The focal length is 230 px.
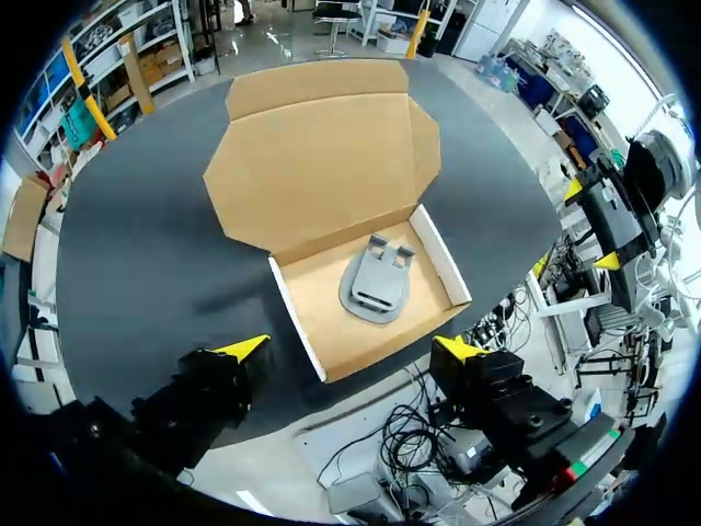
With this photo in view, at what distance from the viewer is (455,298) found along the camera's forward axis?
272 millimetres

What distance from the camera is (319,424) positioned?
826 mm

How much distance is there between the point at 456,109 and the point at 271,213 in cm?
52.8

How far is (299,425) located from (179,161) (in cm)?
105.7

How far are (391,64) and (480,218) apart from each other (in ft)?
0.904

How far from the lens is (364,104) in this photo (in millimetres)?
194

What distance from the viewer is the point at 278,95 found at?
0.158 metres

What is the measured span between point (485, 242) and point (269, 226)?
316 millimetres

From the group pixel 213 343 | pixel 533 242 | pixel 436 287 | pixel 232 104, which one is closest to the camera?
pixel 232 104

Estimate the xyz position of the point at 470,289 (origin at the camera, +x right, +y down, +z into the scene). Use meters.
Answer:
(0.169, 0.047, 0.300)

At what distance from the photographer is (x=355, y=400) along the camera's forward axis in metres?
0.874

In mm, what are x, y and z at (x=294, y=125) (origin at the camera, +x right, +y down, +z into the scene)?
(-52, -118, 180)

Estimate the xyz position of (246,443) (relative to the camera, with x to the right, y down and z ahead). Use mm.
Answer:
(-497, 878, 740)

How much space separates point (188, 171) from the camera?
0.290 metres

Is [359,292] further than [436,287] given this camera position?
No

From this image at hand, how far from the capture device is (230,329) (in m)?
0.236

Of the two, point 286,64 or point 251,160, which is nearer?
point 251,160

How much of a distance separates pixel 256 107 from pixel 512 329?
5.121ft

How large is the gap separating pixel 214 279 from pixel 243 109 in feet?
0.655

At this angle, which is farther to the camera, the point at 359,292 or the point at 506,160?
the point at 506,160

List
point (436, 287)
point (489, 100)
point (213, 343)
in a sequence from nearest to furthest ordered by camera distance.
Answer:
point (213, 343), point (436, 287), point (489, 100)

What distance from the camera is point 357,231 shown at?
0.911 ft

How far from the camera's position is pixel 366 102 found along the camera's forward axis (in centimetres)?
19.3
